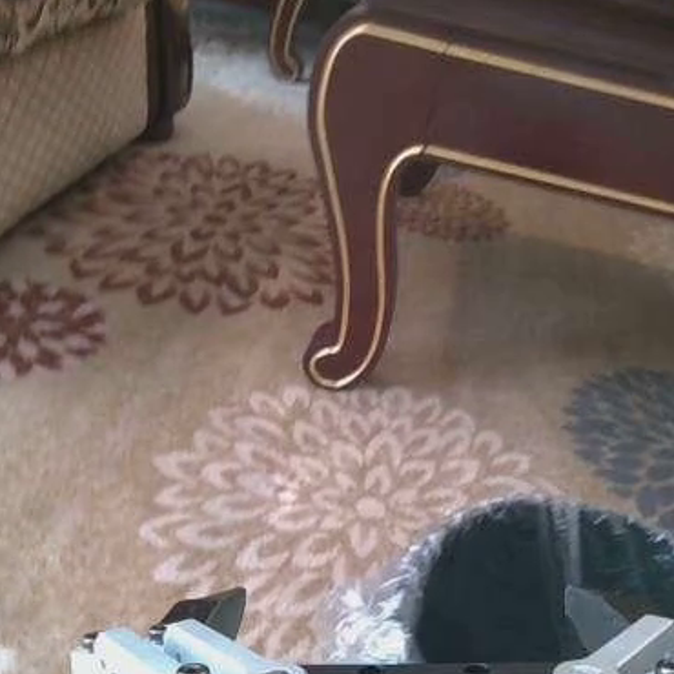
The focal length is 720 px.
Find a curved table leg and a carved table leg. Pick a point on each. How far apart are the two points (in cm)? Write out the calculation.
Curved table leg: at (285, 59), depth ≈ 187.1 cm
Carved table leg: at (370, 119), depth ≈ 69.7 cm
Gap in the image plane ≈ 72.1 cm
Depth gap = 187.1 - 69.7 = 117.4 cm
Distance = √(gap in the image plane² + depth gap²) = √(72.1² + 117.4²) = 137.8 cm
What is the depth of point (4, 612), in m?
0.592
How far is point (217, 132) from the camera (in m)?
1.521
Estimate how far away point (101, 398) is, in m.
0.818
